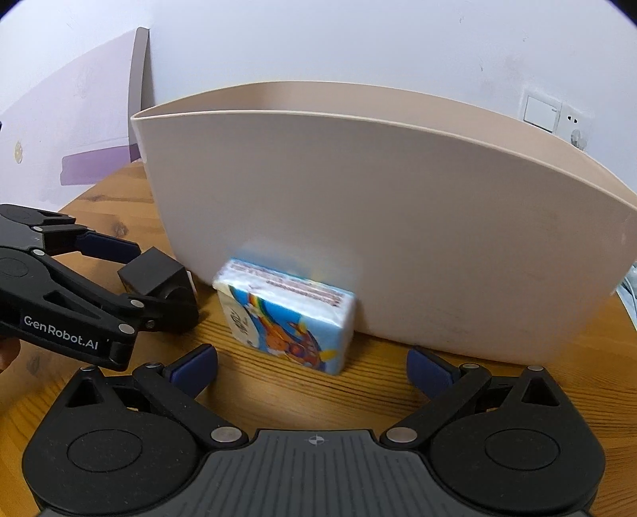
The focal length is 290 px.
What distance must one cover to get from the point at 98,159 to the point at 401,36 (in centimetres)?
73.3

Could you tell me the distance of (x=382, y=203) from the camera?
0.099 metres

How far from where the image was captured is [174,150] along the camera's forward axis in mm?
113

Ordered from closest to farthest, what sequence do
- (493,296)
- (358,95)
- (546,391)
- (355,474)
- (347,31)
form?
1. (355,474)
2. (546,391)
3. (493,296)
4. (358,95)
5. (347,31)

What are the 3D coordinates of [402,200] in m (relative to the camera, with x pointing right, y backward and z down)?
(0.029, -0.095, -0.027)

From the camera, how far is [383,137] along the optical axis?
0.268 feet

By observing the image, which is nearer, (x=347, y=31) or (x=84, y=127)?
(x=347, y=31)

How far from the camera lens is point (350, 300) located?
127 mm

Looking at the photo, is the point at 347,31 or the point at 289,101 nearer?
the point at 289,101

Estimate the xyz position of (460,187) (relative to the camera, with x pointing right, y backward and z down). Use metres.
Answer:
(0.047, -0.084, -0.030)

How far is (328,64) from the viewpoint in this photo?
1.446 feet

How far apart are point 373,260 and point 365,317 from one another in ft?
0.123

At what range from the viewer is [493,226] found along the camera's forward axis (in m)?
0.089

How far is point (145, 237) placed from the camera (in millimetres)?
248

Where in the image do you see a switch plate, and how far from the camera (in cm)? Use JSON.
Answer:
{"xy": [539, 114], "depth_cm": 37.0}

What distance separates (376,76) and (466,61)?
17.0 centimetres

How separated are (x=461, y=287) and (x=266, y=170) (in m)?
0.090

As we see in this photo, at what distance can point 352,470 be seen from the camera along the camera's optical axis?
0.047m

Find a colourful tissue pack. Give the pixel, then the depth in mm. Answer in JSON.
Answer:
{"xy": [287, 313], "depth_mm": 125}
